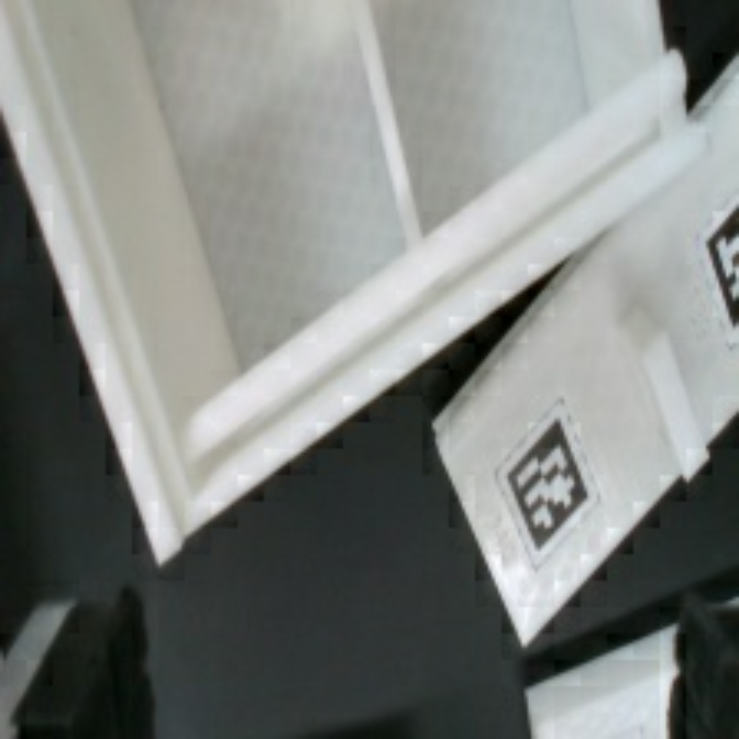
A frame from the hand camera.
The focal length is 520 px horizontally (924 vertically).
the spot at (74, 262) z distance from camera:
4.5 in
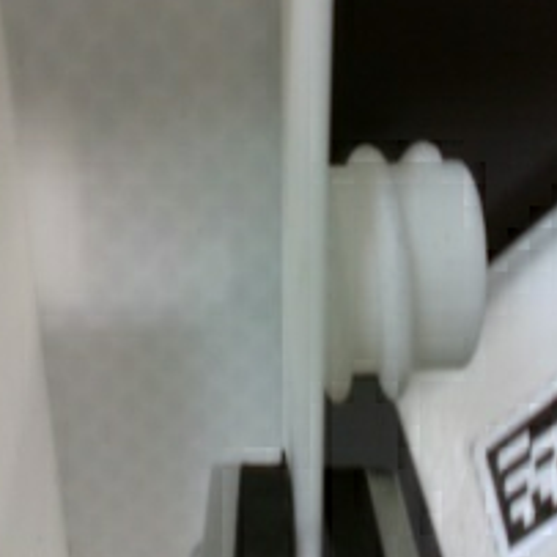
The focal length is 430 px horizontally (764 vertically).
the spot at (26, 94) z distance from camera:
3.9 in
